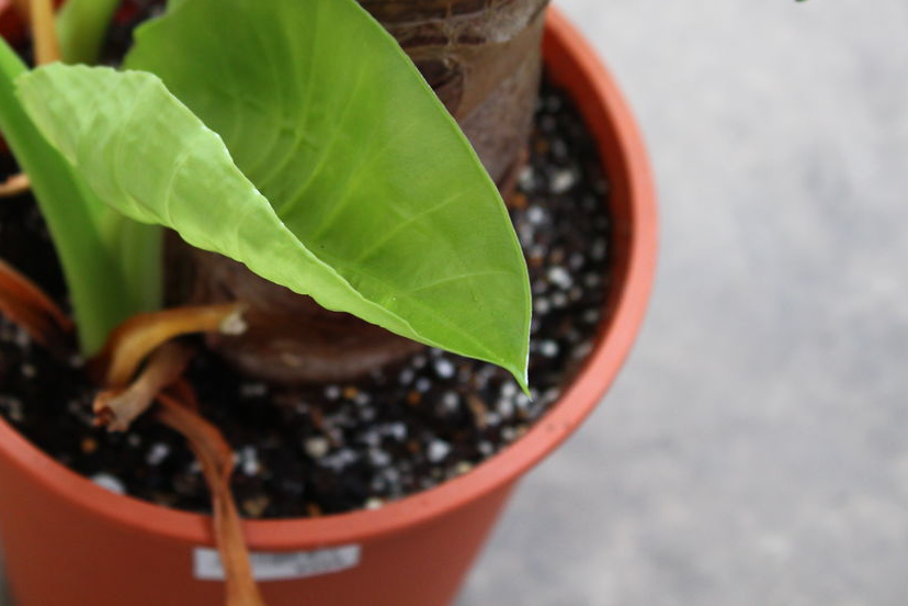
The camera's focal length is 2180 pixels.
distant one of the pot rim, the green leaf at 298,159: the pot rim
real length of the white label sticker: 5 cm
